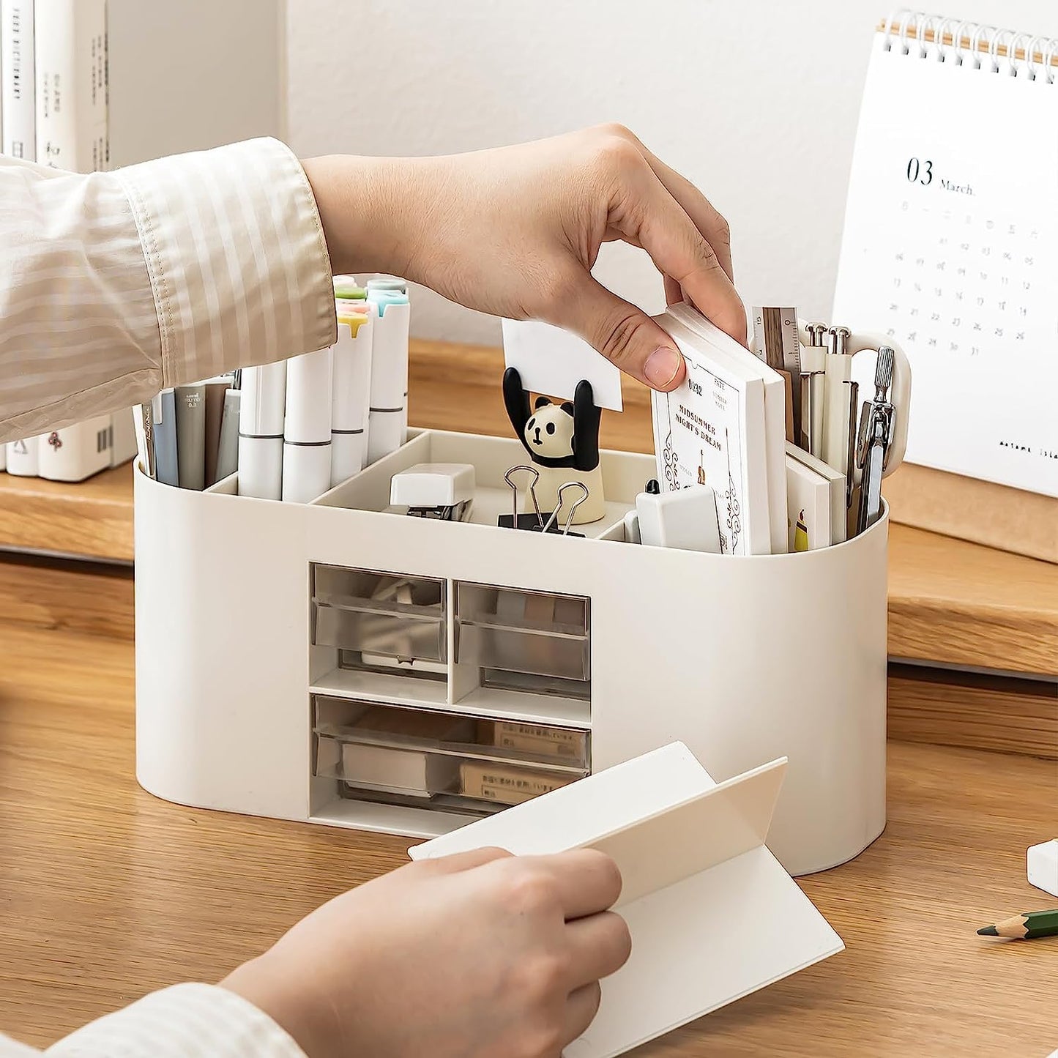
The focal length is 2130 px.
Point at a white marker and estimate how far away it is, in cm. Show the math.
Location: (351, 390)
Opposite edges: (345, 479), (364, 302)
Size in the image = √((364 - 345)² + (479 - 302)²) = 178 px
Real size ≈ 6.5 cm
Distance from the camera = focal length × real size / size in the image = 2130 × 6.5 / 178 = 77.8 cm
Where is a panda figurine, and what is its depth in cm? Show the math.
Location: (560, 444)
Opposite edges: (514, 367), (596, 520)
Size in the image = √((596 - 514)² + (520 - 367)²) = 174 px
Real size ≈ 6.5 cm
Distance from the camera = focal length × real size / size in the image = 2130 × 6.5 / 174 = 79.6 cm
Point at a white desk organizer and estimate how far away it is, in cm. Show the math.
Location: (495, 658)
Opposite edges: (140, 632), (881, 684)
Size in the image = √((881 - 140)² + (684 - 632)²) = 743 px
Real size ≈ 26.3 cm
Distance from the camera = focal length × real size / size in the image = 2130 × 26.3 / 743 = 75.4 cm
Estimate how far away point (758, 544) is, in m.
0.706
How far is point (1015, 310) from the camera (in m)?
0.864
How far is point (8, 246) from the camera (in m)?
0.709
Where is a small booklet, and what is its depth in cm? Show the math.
Location: (725, 434)
Opposite edges: (687, 304), (760, 553)
Size in the image = √((760 - 687)² + (553 - 304)²) = 259 px
Real size ≈ 8.5 cm
Distance from the camera = focal length × real size / size in the image = 2130 × 8.5 / 259 = 69.9 cm
